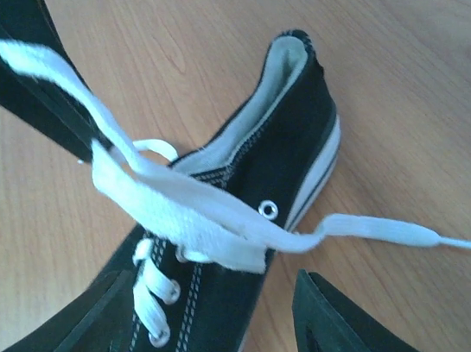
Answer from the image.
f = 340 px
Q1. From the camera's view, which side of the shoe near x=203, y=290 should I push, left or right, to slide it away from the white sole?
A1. right

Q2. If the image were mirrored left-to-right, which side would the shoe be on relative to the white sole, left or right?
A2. right

